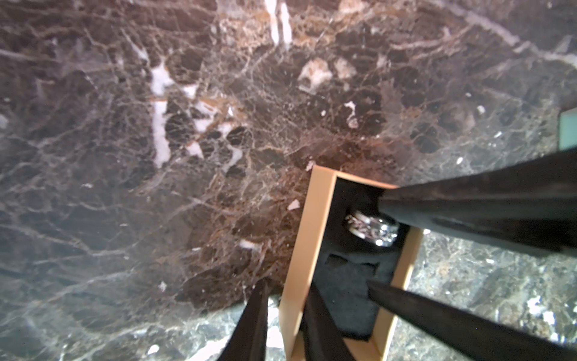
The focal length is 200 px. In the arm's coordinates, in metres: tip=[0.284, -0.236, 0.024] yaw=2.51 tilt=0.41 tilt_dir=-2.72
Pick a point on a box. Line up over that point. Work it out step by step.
Box: pixel (311, 237)
Spot straight below the gripper: (282, 286)
Gap right in the image ≈ 0.011 m
Gap up in the image ≈ 0.025 m
Image right, in the arm's axes = (cos(yaw), sin(yaw)) = (cos(2.51), sin(2.51)) = (-0.807, 0.590)
Image up, in the arm's axes = (-sin(yaw), cos(yaw)) = (-0.590, -0.807)
Move = gap right * image right + gap up * image up = 0.011 * (-0.807, 0.590) + 0.025 * (-0.590, -0.807) = (-0.024, -0.014) m
Target = tip + move = (0.284, -0.236) + (-0.024, -0.014) = (0.260, -0.250) m
Distance to move = sqrt((-0.024)^2 + (-0.014)^2) = 0.028 m
Already lined up (within 0.02 m)? 0.028 >= 0.02, so no
